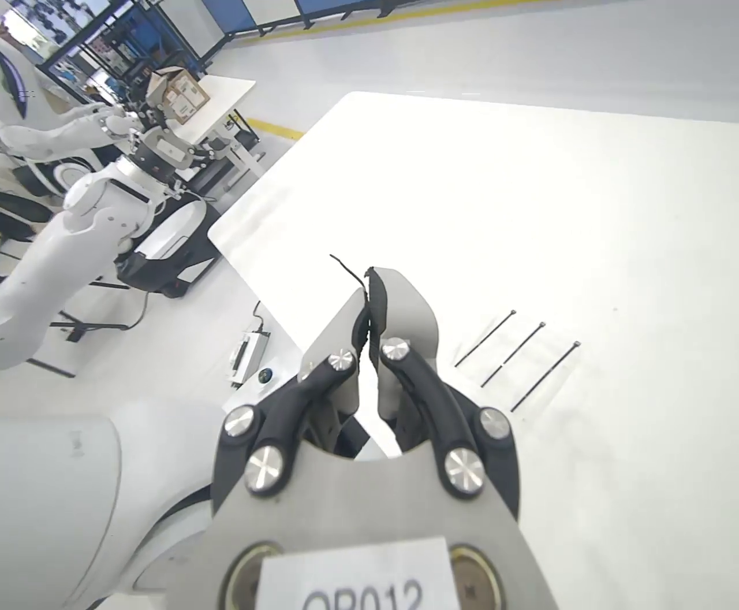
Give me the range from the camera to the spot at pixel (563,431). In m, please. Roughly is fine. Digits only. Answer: 0.26
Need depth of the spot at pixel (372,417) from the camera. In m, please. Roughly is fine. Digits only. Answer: 0.33
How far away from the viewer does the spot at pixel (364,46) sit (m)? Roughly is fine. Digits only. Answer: 2.27
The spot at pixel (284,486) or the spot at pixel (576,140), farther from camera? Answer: spot at pixel (576,140)
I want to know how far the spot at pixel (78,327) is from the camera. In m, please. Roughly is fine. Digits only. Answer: 2.05
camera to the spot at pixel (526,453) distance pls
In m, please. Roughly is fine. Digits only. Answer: 0.26
